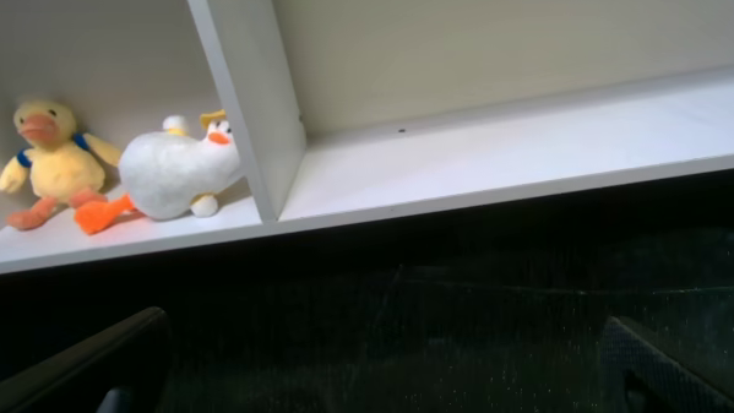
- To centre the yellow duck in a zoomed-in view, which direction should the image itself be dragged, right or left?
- right
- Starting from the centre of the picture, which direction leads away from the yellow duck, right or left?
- right
